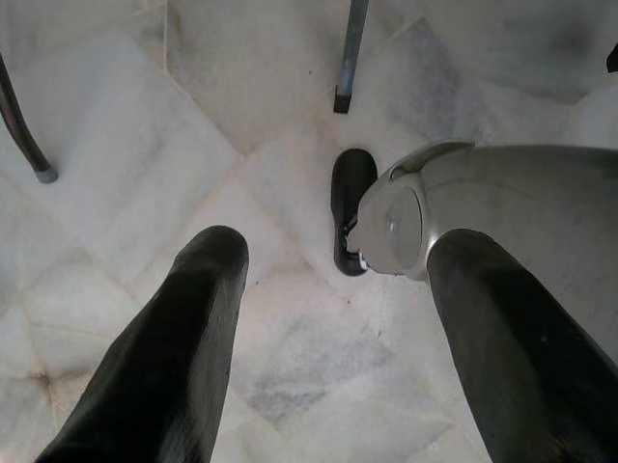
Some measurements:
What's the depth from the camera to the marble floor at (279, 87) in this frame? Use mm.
Depth: 567 mm.
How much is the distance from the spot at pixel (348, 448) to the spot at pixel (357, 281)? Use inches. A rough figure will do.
Looks like 12 in.
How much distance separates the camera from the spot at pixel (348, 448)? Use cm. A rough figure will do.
Depth: 68 cm.
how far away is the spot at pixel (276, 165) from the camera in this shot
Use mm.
588 mm.
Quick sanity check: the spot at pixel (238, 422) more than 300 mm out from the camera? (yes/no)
yes
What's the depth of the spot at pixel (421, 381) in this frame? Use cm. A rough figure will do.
65 cm from the camera.
